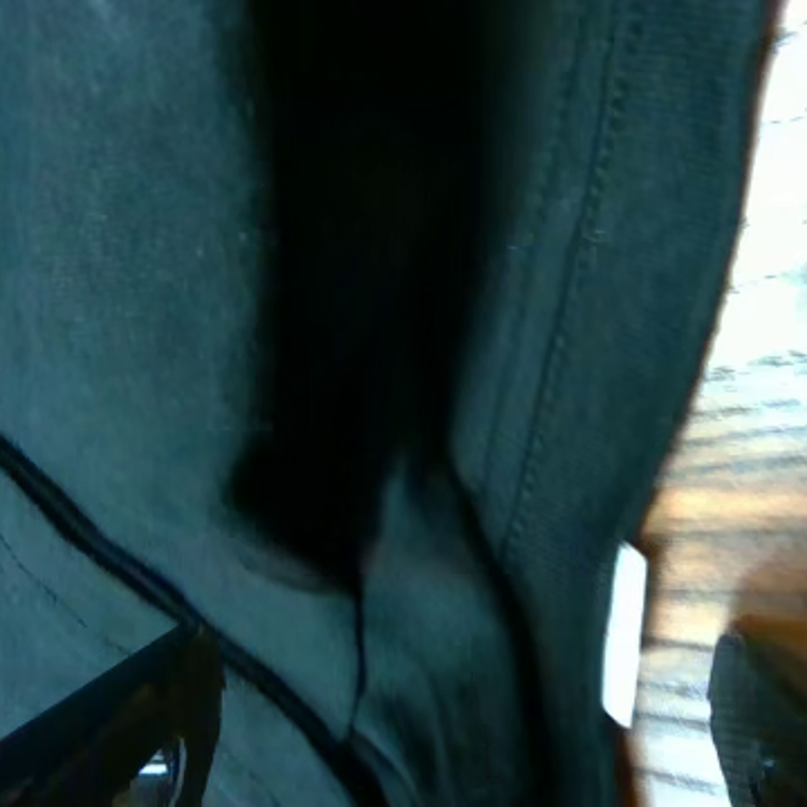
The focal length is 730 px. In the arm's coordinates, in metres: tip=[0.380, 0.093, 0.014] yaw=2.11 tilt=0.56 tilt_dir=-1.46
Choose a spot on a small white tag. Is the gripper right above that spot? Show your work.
Small white tag: at (628, 590)
Going straight down, the gripper lands at: (510, 622)
Offset right in the picture ≈ 0.015 m
Offset up in the picture ≈ 0.005 m
Picture right, in the arm's axes = (cos(yaw), sin(yaw)) = (cos(2.11), sin(2.11)) = (-0.513, 0.858)
Picture up, in the arm's axes = (-sin(yaw), cos(yaw)) = (-0.858, -0.513)
Move = offset right × picture right + offset up × picture up = 0.015 × (-0.513, 0.858) + 0.005 × (-0.858, -0.513) = (-0.012, 0.010) m
New position = tip + move = (0.380, 0.093) + (-0.012, 0.010) = (0.368, 0.103) m
Length of the move = √((-0.012)² + 0.010²) = 0.016 m
Lined up (within 0.02 m)? 0.016 < 0.02, so yes
